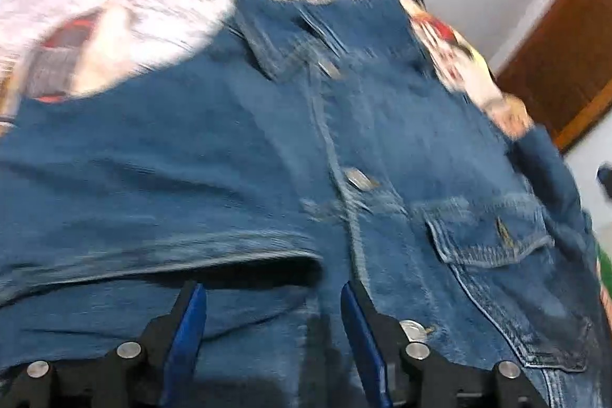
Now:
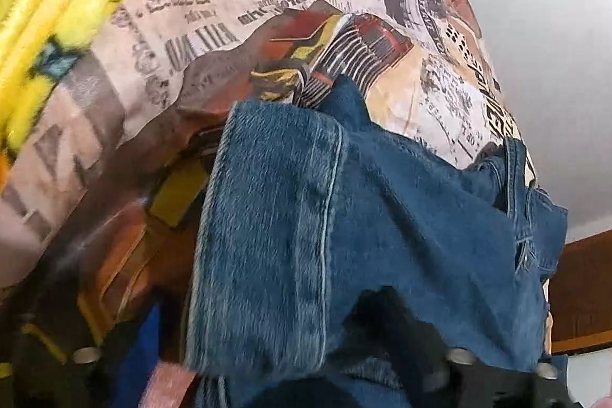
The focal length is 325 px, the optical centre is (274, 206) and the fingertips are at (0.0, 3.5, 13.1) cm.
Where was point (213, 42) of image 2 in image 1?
out of view
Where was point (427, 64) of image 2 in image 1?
[132, 8]
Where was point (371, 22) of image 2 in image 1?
[60, 30]
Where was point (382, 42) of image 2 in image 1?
[77, 32]
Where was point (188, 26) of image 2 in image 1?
out of view
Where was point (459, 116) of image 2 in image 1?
[184, 18]
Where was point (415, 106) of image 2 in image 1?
[128, 47]
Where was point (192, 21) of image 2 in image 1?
out of view
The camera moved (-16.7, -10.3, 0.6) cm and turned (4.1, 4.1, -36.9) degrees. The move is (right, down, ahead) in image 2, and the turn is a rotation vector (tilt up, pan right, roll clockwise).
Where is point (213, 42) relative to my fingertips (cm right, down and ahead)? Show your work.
Same point in image 1: out of view, so can't triangulate
Estimated depth ≈ 15.3 cm
Right of the camera ≈ -3.2 cm
Down from the camera ≈ -8.6 cm
Offset = (right, down, depth) - fingertips = (-3.2, -8.6, 15.3) - (0.0, 3.5, 13.1) = (-3.2, -12.1, 2.2) cm
Is that point where the fingertips would close? no
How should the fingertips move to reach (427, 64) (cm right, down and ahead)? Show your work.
Same point in image 1: (132, 8)
Lens distortion: too large to triangulate
Estimated depth ≈ 27.0 cm
Right of the camera ≈ 14.9 cm
Down from the camera ≈ -13.9 cm
Offset = (right, down, depth) - fingertips = (14.9, -13.9, 27.0) - (0.0, 3.5, 13.1) = (14.9, -17.4, 13.9) cm
Is that point where the fingertips would close? no
